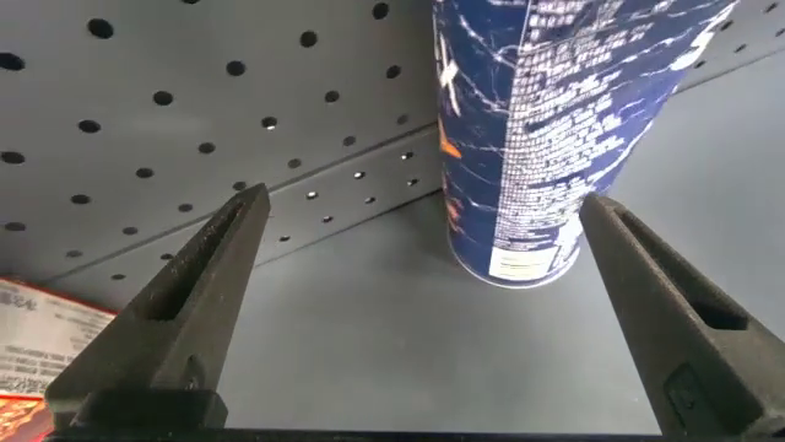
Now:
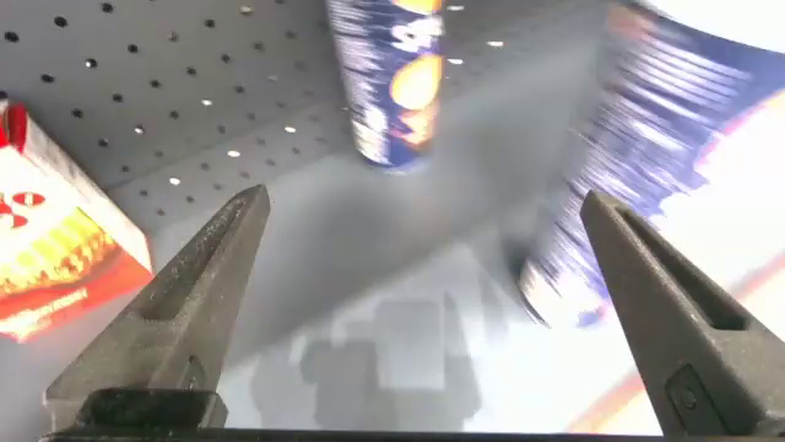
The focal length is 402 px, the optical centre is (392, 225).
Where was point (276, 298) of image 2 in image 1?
out of view
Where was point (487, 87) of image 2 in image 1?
[720, 89]
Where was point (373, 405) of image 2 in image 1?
out of view
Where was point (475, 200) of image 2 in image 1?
hidden
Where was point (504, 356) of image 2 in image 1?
out of view
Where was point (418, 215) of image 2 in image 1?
[584, 369]
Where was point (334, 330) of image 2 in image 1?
out of view
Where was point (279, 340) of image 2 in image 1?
out of view
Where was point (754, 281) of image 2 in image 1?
out of view
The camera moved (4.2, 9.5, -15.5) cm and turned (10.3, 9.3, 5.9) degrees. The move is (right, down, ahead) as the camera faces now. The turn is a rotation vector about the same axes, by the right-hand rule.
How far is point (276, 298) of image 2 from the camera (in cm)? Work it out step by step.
Same point in image 1: out of view, so can't triangulate
Depth by eye ~ 28.3 cm
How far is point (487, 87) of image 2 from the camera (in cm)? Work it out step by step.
Same point in image 1: (720, 89)
Lens distortion: small
Corrected for the turn = (720, 89) rotated by (-10.3, -9.3, -5.9) degrees = (602, 150)
Parallax in x = 602 - 487 = 115 px
Pixels from centre = 602 - 392 = 210 px
Depth = (focal length * move right - pixels from centre * move ahead) / parallax = (402 * 4.2 - 210 * (-15.5)) / 115 = (1688.4 - (-3255)) / 115 = 4943.4 / 115 = 43.0 cm
